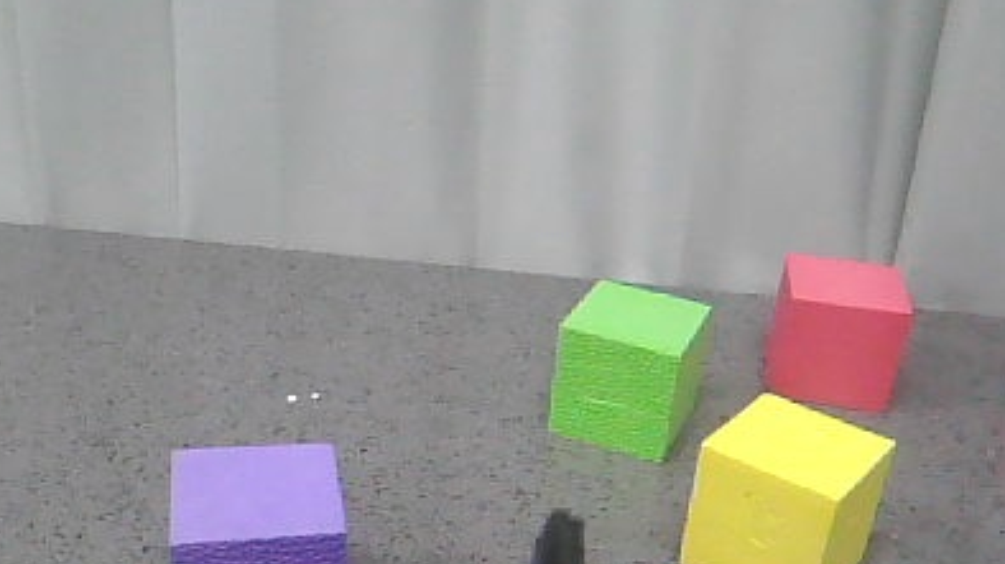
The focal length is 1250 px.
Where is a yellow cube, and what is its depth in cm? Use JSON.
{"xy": [789, 478], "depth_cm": 48.8}
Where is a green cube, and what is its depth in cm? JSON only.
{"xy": [636, 343], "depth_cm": 58.2}
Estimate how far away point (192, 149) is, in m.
0.755
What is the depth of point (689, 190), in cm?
75.8
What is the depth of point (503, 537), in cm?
54.3
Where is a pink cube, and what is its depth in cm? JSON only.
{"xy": [845, 312], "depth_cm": 63.8}
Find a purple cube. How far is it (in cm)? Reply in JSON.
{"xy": [261, 539], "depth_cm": 43.0}
